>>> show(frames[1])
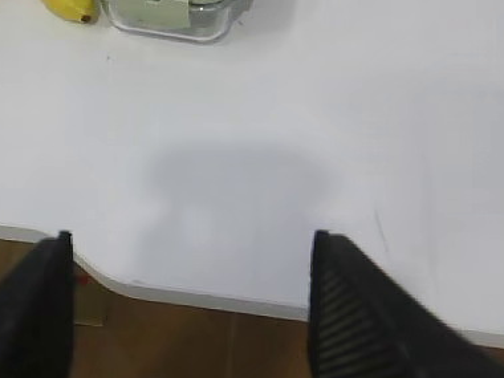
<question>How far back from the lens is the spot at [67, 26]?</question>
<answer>43.7 cm</answer>
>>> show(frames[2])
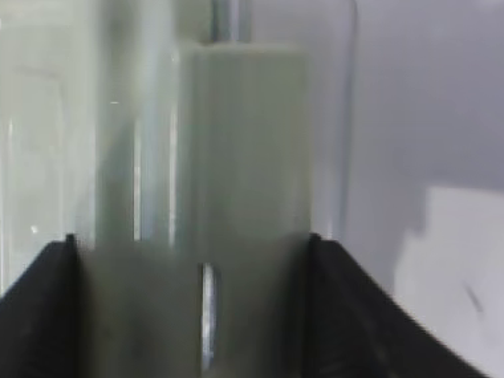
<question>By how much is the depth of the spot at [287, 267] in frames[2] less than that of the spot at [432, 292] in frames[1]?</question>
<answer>24.8 cm</answer>
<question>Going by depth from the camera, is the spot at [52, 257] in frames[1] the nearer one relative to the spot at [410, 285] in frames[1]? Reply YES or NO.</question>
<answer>YES</answer>
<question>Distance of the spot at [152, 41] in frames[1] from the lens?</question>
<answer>43.3 cm</answer>
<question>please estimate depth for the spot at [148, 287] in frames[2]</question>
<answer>9.3 cm</answer>
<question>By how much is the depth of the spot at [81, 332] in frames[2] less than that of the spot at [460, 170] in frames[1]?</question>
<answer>28.5 cm</answer>
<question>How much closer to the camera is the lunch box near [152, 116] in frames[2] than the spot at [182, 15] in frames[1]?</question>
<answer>30.0 cm</answer>
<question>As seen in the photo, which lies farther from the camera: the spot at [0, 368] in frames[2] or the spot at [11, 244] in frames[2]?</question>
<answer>the spot at [11, 244] in frames[2]</answer>
